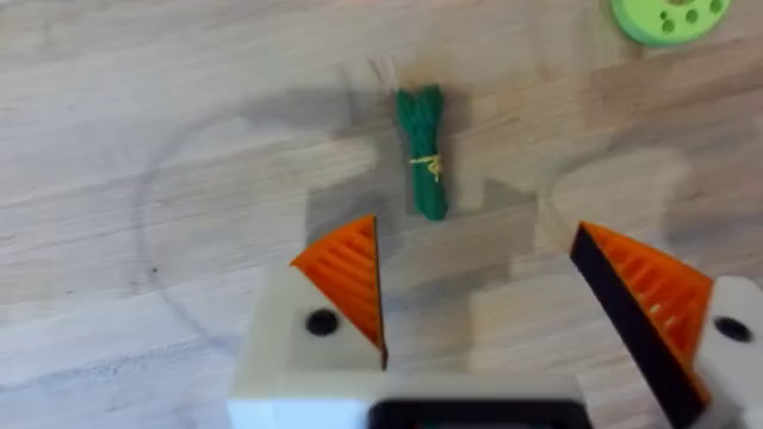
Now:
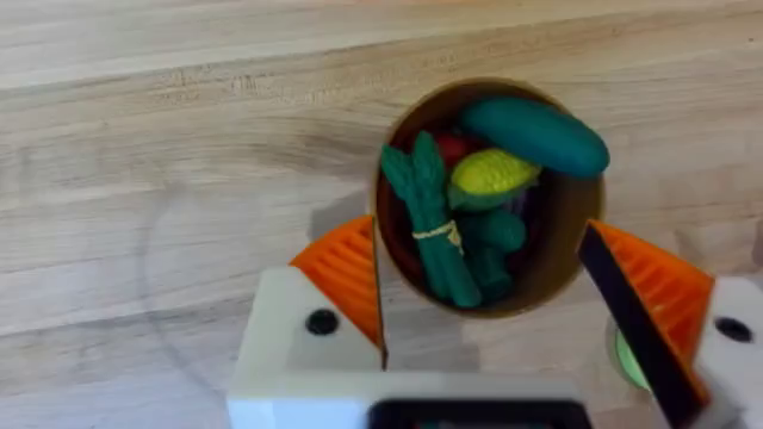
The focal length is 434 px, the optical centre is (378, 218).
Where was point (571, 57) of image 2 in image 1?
out of view
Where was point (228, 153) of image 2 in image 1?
out of view
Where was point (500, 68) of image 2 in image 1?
out of view
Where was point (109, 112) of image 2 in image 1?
out of view
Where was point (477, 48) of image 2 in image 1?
out of view
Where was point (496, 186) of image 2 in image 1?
out of view
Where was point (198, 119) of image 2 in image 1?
out of view
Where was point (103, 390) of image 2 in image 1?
[74, 65]
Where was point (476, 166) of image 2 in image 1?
out of view
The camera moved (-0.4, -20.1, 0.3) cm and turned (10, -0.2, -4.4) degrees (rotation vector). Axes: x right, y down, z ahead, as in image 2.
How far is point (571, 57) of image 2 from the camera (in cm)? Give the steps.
Match in image 1: out of view, so can't triangulate
Depth by eye ≈ 35.3 cm
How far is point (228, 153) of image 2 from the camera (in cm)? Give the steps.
Match in image 1: out of view, so can't triangulate
Depth by eye ≈ 33.7 cm
